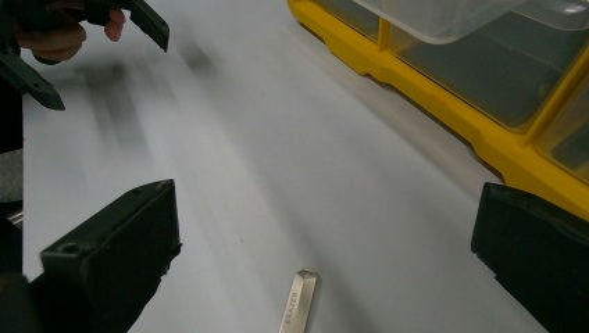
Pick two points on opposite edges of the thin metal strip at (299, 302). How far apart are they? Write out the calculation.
Physical span: about 1.3 cm
Edges: (288, 299), (311, 305)
Span in the image = sqrt((311 - 288)^2 + (305 - 299)^2) = 24 px
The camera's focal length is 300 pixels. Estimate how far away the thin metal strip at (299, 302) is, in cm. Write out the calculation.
Depth = focal length * physical span / span in the image = 300 * 1.3 / 24 = 16.2 cm
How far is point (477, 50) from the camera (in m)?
0.169
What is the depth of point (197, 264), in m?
0.181
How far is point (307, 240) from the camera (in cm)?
18.0
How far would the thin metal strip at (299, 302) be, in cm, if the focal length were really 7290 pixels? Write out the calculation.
Depth = focal length * physical span / span in the image = 7290 * 1.3 / 24 = 394.9 cm
